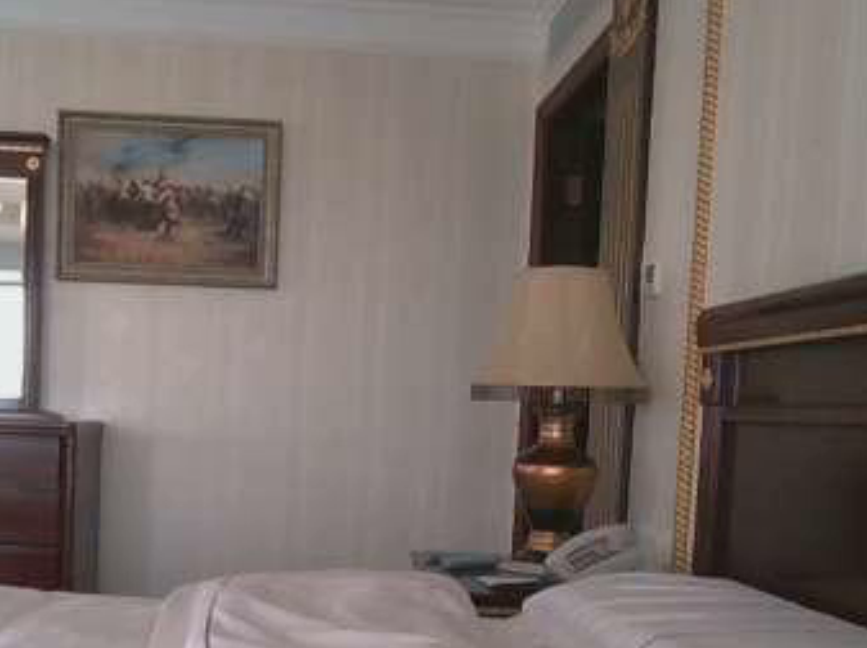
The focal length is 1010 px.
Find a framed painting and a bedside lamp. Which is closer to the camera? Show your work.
Framed painting: at (168, 196), depth ≈ 363.2 cm
Bedside lamp: at (562, 345), depth ≈ 236.9 cm
Depths: 236.9 < 363.2
Closer: bedside lamp
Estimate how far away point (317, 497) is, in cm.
375.0
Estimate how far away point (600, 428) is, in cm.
279.2
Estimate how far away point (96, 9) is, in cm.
357.8
